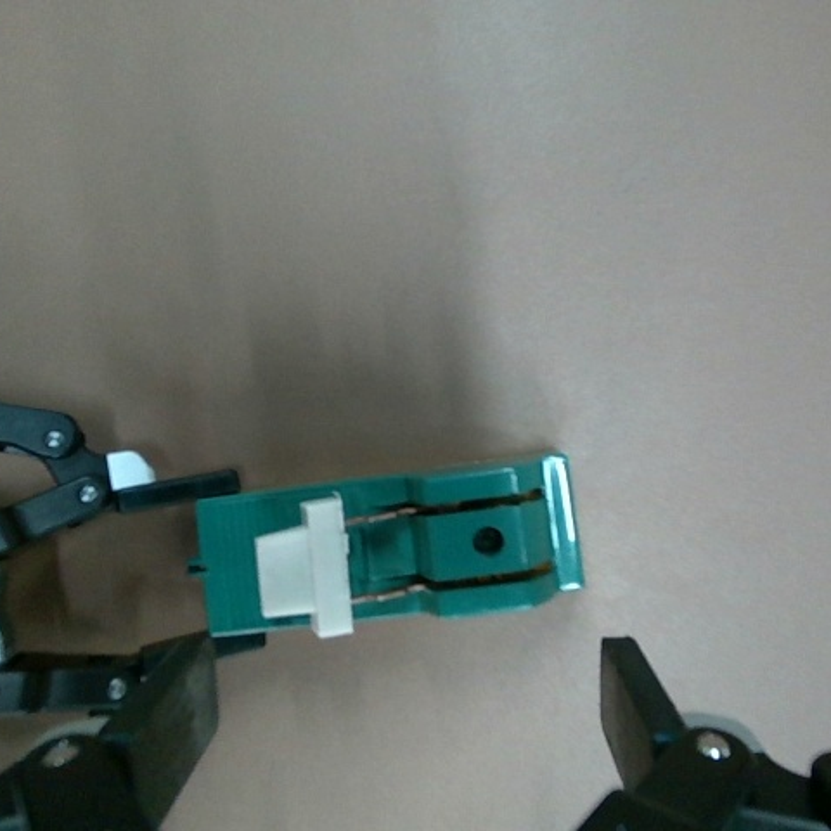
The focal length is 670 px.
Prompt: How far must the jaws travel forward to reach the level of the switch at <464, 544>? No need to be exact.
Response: 3 centimeters

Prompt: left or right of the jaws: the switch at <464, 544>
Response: right

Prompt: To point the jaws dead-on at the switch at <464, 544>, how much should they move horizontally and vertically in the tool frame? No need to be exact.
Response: 2 centimeters right; 2 centimeters up

